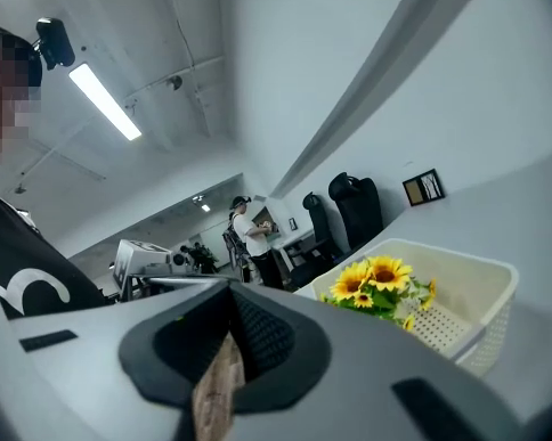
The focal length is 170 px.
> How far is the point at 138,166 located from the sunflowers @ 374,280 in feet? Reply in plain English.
Just about 11.1 ft.
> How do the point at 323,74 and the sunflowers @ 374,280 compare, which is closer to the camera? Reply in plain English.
Closer: the sunflowers @ 374,280
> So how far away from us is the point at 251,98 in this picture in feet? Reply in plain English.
That's 4.9 ft.
